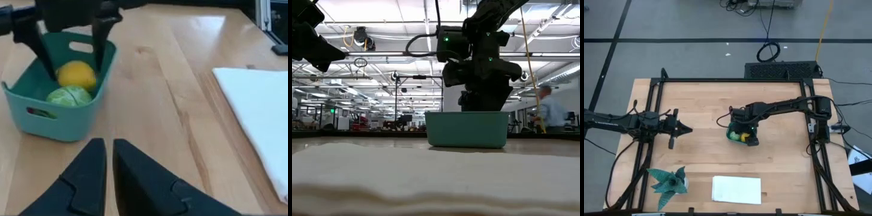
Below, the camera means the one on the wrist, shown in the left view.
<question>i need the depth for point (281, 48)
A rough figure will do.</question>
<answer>58 cm</answer>
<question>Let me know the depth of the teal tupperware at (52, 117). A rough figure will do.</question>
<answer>30 cm</answer>
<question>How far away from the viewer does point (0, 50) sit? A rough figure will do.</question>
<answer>45 cm</answer>
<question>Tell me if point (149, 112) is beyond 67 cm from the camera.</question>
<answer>nope</answer>
